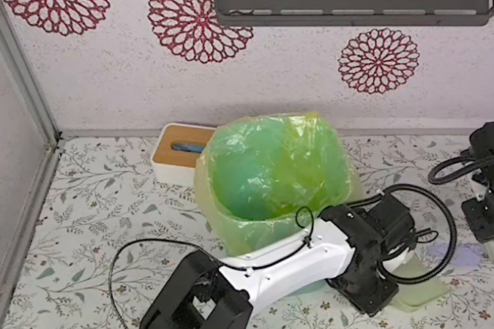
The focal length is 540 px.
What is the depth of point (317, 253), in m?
0.632
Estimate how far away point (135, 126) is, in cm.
126.1
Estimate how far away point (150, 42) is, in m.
1.095
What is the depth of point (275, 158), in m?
0.914
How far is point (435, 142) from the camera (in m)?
1.223
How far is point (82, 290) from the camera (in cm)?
98.9
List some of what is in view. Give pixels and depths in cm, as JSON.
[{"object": "white wooden-top tissue box", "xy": [176, 149], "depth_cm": 113.3}]
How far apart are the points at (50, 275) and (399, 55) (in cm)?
81.5
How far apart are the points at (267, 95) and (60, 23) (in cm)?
43.9
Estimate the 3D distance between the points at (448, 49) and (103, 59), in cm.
71.1
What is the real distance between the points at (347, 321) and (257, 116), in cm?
38.8
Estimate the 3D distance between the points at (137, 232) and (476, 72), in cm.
77.7
